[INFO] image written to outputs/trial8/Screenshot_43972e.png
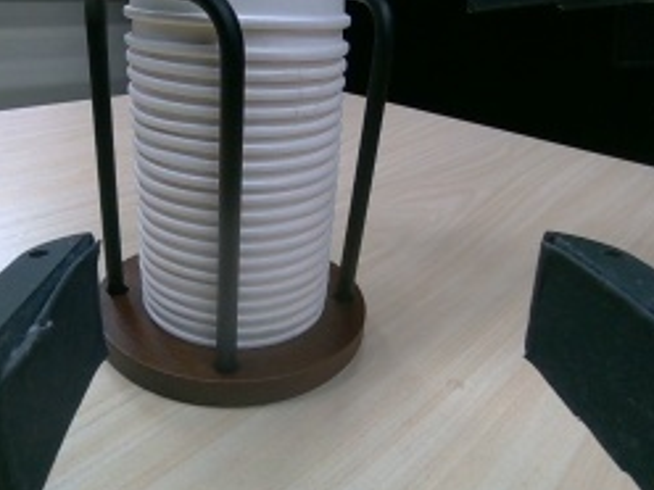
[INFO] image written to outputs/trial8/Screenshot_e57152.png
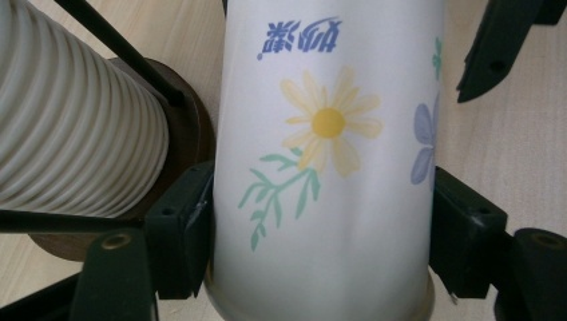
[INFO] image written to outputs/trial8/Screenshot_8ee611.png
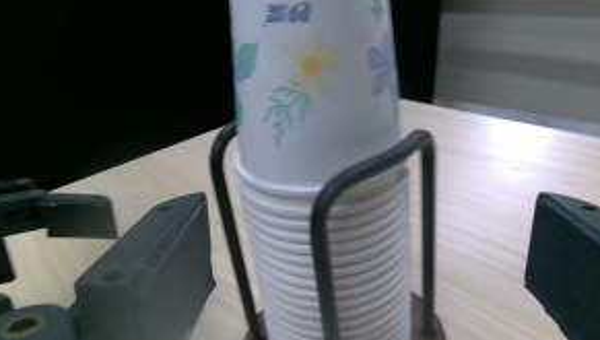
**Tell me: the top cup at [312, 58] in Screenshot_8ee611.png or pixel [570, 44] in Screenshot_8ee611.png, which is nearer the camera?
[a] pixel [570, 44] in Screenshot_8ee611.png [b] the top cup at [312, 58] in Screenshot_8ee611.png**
[b]

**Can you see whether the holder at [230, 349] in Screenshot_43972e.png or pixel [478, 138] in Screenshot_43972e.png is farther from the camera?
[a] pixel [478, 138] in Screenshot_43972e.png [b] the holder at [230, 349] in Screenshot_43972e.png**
[a]

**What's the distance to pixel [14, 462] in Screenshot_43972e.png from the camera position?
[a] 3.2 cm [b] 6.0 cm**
[b]

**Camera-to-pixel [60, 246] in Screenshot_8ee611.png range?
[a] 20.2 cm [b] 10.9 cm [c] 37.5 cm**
[c]

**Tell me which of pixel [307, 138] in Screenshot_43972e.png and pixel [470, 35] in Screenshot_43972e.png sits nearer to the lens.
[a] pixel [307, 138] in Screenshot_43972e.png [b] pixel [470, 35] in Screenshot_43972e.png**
[a]

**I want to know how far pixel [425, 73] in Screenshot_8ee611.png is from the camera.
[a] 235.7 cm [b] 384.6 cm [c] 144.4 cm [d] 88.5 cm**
[c]

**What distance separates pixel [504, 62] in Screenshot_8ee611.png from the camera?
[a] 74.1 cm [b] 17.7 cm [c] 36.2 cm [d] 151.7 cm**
[d]

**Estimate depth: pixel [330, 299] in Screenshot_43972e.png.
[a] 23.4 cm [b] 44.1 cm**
[a]

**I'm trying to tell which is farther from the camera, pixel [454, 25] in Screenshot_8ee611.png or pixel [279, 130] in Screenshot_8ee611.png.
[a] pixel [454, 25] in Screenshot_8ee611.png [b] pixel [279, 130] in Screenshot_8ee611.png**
[a]

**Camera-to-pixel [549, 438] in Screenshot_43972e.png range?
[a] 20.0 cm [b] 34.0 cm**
[a]

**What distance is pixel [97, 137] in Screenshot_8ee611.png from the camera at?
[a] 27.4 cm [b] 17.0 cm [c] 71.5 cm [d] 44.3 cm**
[c]

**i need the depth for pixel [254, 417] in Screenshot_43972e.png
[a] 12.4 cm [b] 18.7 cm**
[b]

